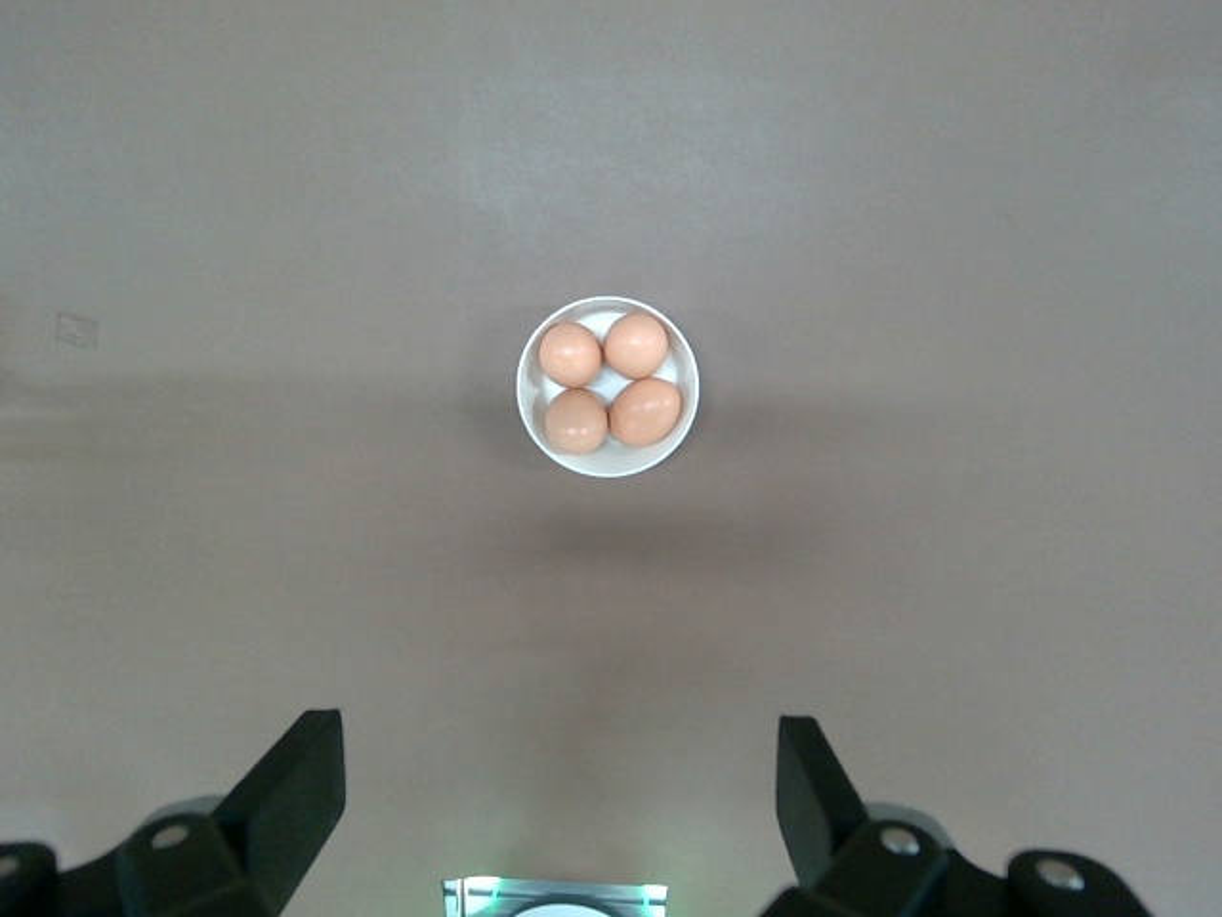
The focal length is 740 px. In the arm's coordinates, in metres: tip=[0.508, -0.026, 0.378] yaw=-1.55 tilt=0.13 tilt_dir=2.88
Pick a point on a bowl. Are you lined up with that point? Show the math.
Bowl: at (617, 459)
Where the gripper would land: (612, 427)
Offset right in the image ≈ 0.004 m
Offset up in the image ≈ -0.022 m
Image right, in the arm's axes = (cos(yaw), sin(yaw)) = (cos(-1.55), sin(-1.55)) = (0.021, -1.000)
Image up, in the arm's axes = (-sin(yaw), cos(yaw)) = (1.000, 0.021)
Move = offset right × image right + offset up × image up = 0.004 × (0.021, -1.000) + (-0.022) × (1.000, 0.021) = (-0.022, -0.004) m
Goal = tip + move = (0.508, -0.026) + (-0.022, -0.004) = (0.486, -0.030) m
Length of the move = √((-0.022)² + (-0.004)²) = 0.022 m
Lined up (within 0.02 m)? 0.022 ≥ 0.02, so no
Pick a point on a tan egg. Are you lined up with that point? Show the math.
Tan egg: at (575, 425)
Where the gripper would land: (612, 427)
Offset right in the image ≈ -0.024 m
Offset up in the image ≈ 0.005 m
Image right, in the arm's axes = (cos(yaw), sin(yaw)) = (cos(-1.55), sin(-1.55)) = (0.021, -1.000)
Image up, in the arm's axes = (-sin(yaw), cos(yaw)) = (1.000, 0.021)
Move = offset right × image right + offset up × image up = -0.024 × (0.021, -1.000) + 0.005 × (1.000, 0.021) = (0.004, 0.024) m
Goal = tip + move = (0.508, -0.026) + (0.004, 0.024) = (0.512, -0.002) m
Length of the move = √(0.004² + 0.024²) = 0.024 m
Lined up (within 0.02 m)? 0.024 ≥ 0.02, so no
